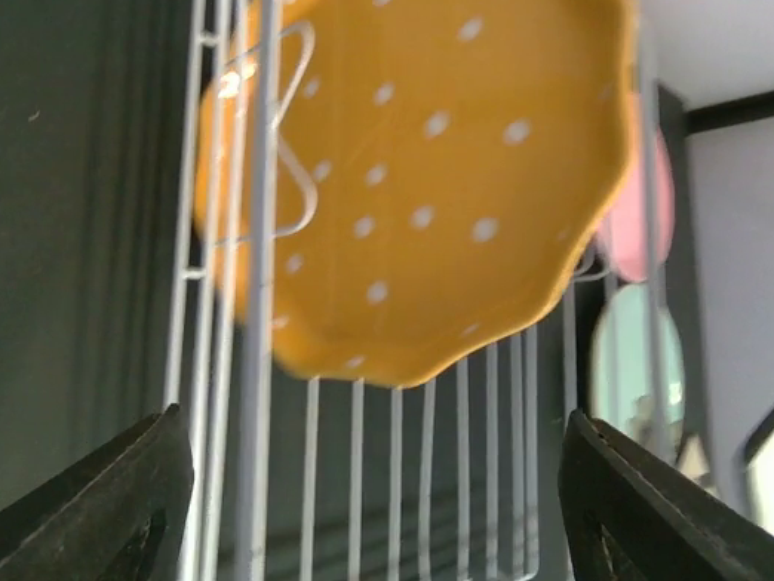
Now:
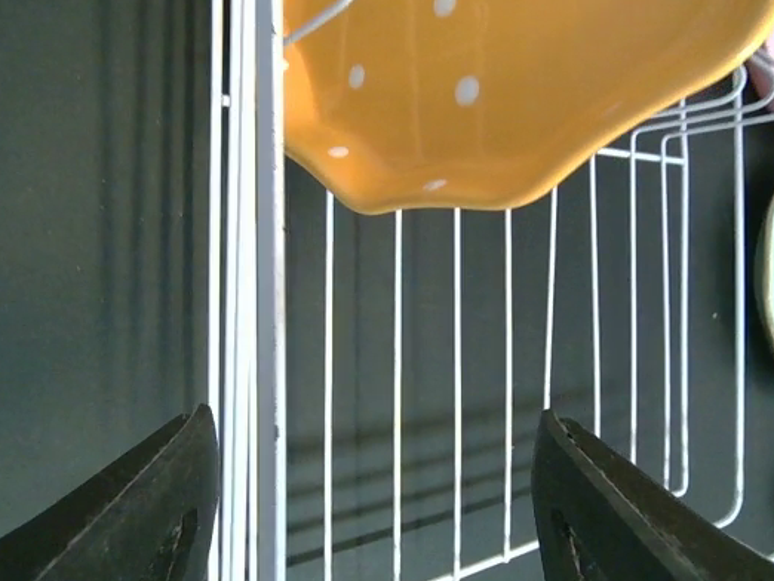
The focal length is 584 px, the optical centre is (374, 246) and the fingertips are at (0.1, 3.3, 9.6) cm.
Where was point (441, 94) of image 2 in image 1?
[358, 291]
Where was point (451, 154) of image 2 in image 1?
[361, 339]
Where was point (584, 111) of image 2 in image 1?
[454, 325]
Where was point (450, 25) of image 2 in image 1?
[365, 244]
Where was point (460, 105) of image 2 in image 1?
[372, 302]
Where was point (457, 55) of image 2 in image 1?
[370, 266]
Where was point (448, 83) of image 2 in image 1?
[364, 284]
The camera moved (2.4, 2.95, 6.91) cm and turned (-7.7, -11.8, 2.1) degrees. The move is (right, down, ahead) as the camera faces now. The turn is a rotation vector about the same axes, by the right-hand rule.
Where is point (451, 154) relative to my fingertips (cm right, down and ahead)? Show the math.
In image 1: (361, 339)
Lens distortion: small
Corrected for the turn = (361, 339) rotated by (7.7, 11.8, -2.1) degrees = (484, 259)
Disparity in y = 259 - 154 = 105 px
Pixels from centre = 259 - 246 = 13 px
Depth = (focal length × move down - pixels from centre × move ahead) / disparity = (584 × 2.95 - 13 × 6.91) / 105 = (1722.8 - 89.83) / 105 = 1632.97 / 105 = 15.6 cm
Right of the camera = (x - centre x) × depth / focal length = (451 - 374) × 15.6 / 584 = 2.1 cm
Down from the camera = (y - centre y) × depth / focal length = (154 - 246) × 15.6 / 584 = -2.5 cm
From the fingertips = (right, down, depth) - fingertips = (2.1, -2.5, 15.6) - (0.1, 3.3, 9.6) = (2.0, -5.8, 6.0) cm
Between the fingers? no
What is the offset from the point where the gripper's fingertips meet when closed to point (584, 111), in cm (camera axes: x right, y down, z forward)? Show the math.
In image 1: (454, 325)
Lens distortion: small
Corrected for the turn = (454, 325) rotated by (7.7, 11.8, -2.1) degrees = (582, 242)
Disparity in y = 242 - 111 = 131 px
Pixels from centre = 242 - 246 = -4 px
Depth = (focal length × move down - pixels from centre × move ahead) / disparity = (584 × 2.95 - (-4) × 6.91) / 131 = (1722.8 - (-27.64)) / 131 = 1750.44 / 131 = 13.4 cm
Right of the camera = (x - centre x) × depth / focal length = (584 - 374) × 13.4 / 584 = 4.8 cm
Down from the camera = (y - centre y) × depth / focal length = (111 - 246) × 13.4 / 584 = -3.1 cm
From the fingertips = (right, down, depth) - fingertips = (4.8, -3.1, 13.4) - (0.1, 3.3, 9.6) = (4.7, -6.4, 3.8) cm
Between the fingers? no
